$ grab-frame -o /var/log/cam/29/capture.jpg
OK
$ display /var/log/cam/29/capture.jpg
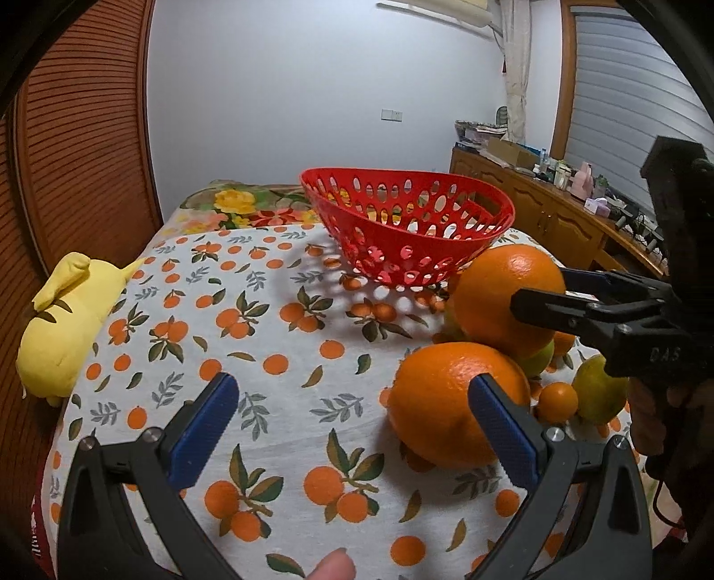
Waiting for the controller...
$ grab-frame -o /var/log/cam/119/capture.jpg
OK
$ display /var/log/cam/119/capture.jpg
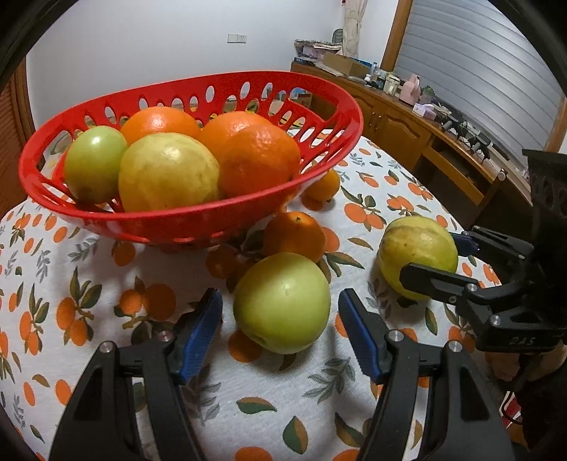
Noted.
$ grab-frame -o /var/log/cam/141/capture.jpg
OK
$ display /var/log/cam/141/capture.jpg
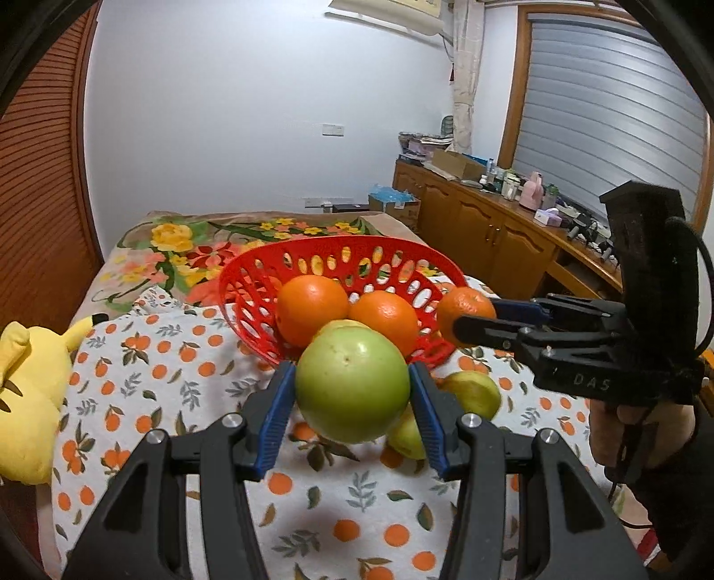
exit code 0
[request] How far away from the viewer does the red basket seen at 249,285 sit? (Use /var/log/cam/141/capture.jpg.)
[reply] 0.279 m.
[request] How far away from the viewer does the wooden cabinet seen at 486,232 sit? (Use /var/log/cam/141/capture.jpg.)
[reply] 1.433 m.
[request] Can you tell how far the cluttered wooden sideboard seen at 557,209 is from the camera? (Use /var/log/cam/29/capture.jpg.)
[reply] 1.126 m.
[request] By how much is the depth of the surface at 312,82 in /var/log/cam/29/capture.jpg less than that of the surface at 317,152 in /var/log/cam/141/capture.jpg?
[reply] 0.361 m.
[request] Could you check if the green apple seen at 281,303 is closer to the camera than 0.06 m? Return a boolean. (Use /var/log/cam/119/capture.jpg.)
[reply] False
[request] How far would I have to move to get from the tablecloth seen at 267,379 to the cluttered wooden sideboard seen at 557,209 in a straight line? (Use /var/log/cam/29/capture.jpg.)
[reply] 1.583 m.
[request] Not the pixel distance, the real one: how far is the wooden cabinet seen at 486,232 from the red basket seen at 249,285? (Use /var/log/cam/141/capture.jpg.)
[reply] 1.494 m.
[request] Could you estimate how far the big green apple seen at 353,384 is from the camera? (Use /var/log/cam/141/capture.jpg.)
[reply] 0.094 m.
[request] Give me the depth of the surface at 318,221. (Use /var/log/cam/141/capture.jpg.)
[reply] 1.329 m.
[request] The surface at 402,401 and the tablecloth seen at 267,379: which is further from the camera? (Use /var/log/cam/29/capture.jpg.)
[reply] The tablecloth seen at 267,379.
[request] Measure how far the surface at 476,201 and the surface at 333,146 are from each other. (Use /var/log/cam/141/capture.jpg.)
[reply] 1.156 m.
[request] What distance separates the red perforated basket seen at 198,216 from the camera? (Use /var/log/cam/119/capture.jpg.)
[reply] 0.066 m.
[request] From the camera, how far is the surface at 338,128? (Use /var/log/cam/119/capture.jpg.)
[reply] 0.142 m.
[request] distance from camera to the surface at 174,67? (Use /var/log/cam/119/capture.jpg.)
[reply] 1.246 m.
